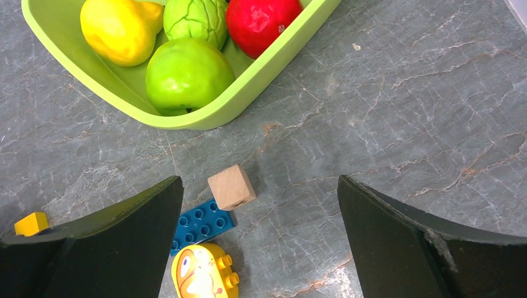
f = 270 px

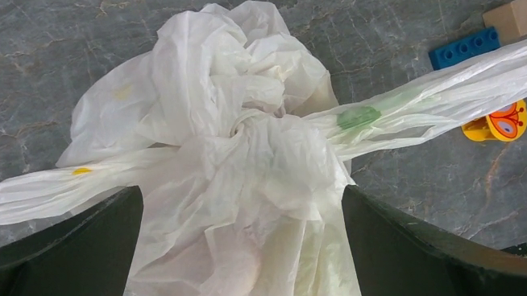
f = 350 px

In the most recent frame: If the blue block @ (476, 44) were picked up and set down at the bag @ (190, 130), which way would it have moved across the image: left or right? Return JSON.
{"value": "left"}
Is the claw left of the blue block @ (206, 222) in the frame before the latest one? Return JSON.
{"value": false}
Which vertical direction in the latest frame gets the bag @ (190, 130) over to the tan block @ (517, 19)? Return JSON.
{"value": "up"}
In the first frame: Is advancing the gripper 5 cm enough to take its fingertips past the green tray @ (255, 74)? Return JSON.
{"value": false}
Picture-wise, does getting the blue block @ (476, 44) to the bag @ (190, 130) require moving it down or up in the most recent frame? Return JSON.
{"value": "down"}
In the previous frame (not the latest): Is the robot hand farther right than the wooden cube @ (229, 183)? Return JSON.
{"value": true}
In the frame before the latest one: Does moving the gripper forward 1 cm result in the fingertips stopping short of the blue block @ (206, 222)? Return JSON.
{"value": true}
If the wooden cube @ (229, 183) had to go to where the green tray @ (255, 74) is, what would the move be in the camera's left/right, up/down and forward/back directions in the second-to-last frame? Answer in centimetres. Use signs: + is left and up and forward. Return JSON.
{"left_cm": -2.3, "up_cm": 8.5, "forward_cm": -3.3}
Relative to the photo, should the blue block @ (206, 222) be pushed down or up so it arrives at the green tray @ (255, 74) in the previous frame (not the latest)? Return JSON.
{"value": "up"}
